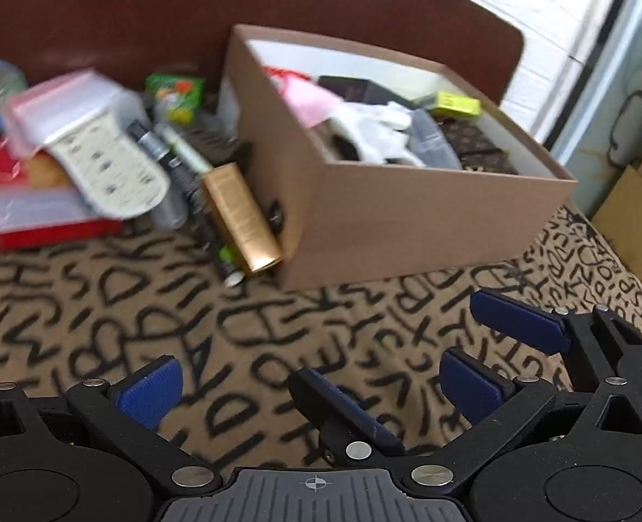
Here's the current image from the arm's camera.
whats closer to the camera the pink zip bag @ <62, 108> or the yellow-green box @ <457, 104>
a) the pink zip bag
b) the yellow-green box
-> a) the pink zip bag
For this image, determine the depth of the white dotted card @ <106, 168>.
a) 85 centimeters
b) 48 centimeters
c) 148 centimeters
d) 28 centimeters
-> d) 28 centimeters
Which has the larger distance to the camera, the green packet @ <176, 97> or the cardboard box @ <405, 228>?
a) the cardboard box
b) the green packet
-> b) the green packet
18 centimeters — is the red box @ <40, 223> closer than that to the camera?
a) Yes
b) No
-> b) No
Which one is closer up, the bench @ <78, 305> or the spot at pixel <149, 225>?
a) the bench @ <78, 305>
b) the spot at pixel <149, 225>
-> a) the bench @ <78, 305>
